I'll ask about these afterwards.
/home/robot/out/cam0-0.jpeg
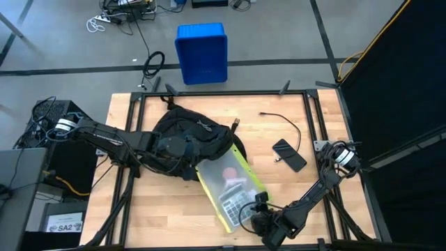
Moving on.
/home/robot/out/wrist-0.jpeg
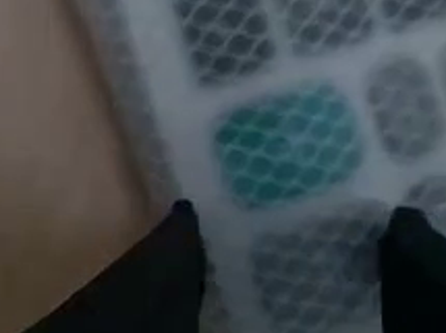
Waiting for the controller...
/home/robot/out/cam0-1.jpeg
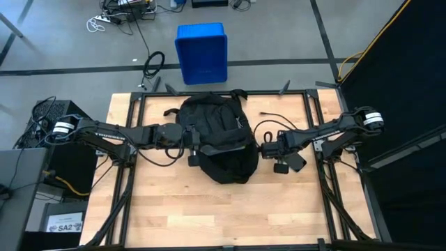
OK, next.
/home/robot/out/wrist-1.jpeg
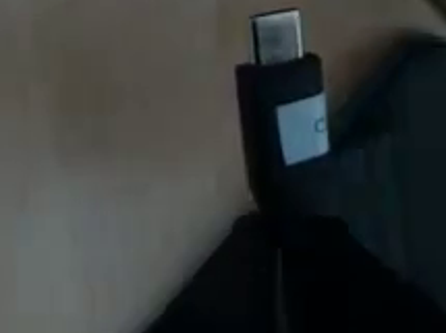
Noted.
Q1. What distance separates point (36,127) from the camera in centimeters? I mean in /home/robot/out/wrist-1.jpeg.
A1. The camera is 11.7 centimeters from point (36,127).

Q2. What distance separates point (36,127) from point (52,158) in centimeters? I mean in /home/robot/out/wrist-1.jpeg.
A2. Estimated: 0.6 centimeters.

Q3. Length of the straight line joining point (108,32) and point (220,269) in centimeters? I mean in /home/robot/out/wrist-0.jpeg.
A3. Straight line: 4.5 centimeters.

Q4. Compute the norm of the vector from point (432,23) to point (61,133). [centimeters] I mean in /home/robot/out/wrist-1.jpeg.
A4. Roughly 7.1 centimeters in a straight line.

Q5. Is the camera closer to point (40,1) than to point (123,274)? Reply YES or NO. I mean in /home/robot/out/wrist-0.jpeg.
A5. NO

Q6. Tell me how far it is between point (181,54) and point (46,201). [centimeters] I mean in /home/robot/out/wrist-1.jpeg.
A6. That's roughly 3.6 centimeters.

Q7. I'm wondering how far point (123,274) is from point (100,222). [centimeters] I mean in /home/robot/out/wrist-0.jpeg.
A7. Approximately 3.9 centimeters.

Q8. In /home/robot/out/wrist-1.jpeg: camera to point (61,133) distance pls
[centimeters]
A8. Roughly 11.9 centimeters from the viewpoint.

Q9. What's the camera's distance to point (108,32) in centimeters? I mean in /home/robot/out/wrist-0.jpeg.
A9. It's roughly 11.5 centimeters from the lens.

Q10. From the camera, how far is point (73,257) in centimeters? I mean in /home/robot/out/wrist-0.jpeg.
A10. I'd estimate 11.7 centimeters.

